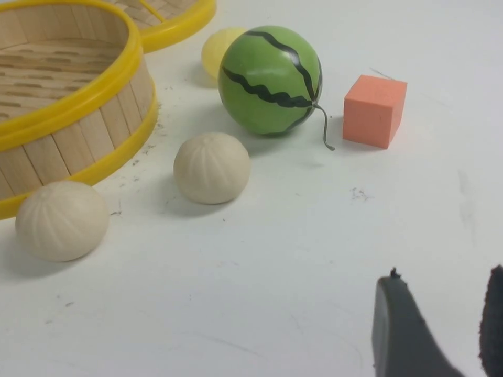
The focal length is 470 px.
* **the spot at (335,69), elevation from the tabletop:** 0.0 cm.
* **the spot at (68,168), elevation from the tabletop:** 2.3 cm.
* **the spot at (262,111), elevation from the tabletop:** 3.6 cm.
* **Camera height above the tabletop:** 21.6 cm.
